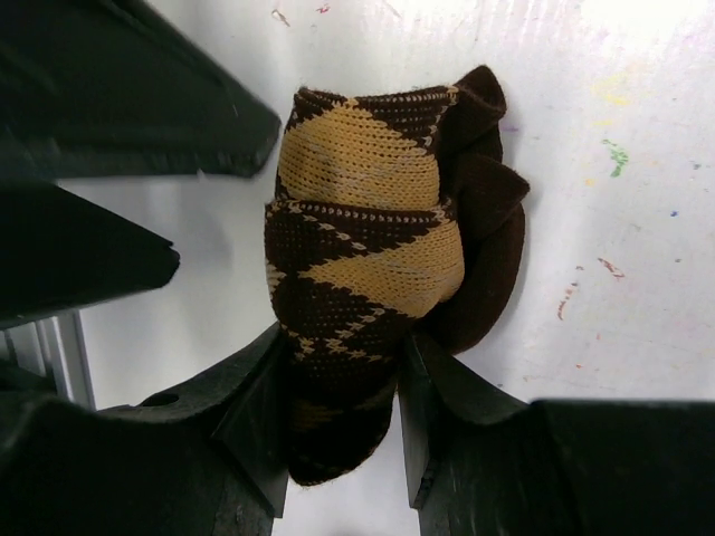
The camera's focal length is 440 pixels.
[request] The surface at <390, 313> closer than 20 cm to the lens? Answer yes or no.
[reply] yes
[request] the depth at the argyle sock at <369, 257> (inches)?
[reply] I'd estimate 4.1 in.
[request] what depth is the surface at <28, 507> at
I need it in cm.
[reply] Approximately 3.4 cm.
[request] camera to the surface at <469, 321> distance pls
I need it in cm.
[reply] It's 13.7 cm away.
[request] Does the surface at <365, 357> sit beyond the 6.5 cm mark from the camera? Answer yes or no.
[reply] yes
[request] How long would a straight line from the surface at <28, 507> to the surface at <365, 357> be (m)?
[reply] The distance is about 0.085 m.
